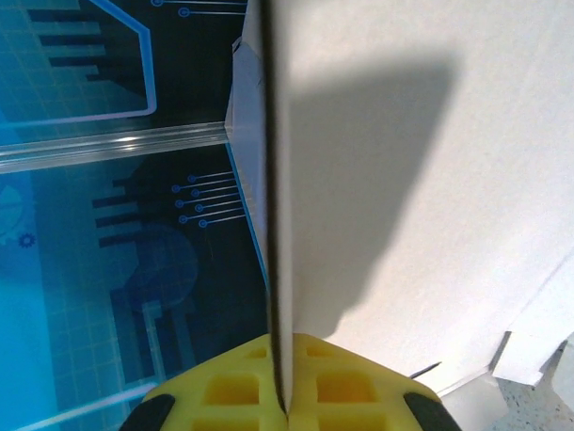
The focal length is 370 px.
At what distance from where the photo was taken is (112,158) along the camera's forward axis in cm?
79.8

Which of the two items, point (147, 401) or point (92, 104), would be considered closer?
point (147, 401)

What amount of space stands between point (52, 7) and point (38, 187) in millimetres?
377

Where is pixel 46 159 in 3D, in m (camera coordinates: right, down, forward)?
(-0.497, -0.116, 0.749)

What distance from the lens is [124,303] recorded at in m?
0.704

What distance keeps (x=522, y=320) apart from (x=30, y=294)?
0.774 m

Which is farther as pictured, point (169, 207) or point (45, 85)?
point (169, 207)

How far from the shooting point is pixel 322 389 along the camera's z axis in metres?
0.071

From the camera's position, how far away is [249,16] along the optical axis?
21.68 inches

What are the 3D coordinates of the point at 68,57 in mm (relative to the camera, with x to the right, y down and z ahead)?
(-350, -252, 580)

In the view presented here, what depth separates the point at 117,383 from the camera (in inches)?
25.75

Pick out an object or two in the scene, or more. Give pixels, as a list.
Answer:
- paper box [432,177]

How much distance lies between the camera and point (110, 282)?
2.329 ft

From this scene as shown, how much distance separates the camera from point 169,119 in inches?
31.64

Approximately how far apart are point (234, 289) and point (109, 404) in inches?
11.89

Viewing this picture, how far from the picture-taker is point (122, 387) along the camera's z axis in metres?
0.655

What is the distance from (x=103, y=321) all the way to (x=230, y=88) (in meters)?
0.522

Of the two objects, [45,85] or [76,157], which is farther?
[76,157]
